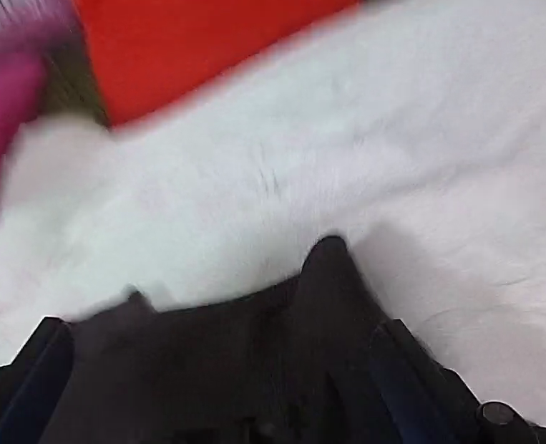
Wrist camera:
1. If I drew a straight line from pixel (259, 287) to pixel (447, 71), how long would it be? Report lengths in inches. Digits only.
9.6
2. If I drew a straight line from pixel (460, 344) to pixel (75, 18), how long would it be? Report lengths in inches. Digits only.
32.6
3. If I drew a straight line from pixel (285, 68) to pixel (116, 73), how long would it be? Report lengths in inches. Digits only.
10.9
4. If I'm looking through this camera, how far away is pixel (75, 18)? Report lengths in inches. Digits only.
28.2
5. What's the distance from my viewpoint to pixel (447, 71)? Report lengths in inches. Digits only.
13.6
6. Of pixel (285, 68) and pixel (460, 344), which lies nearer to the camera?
pixel (460, 344)
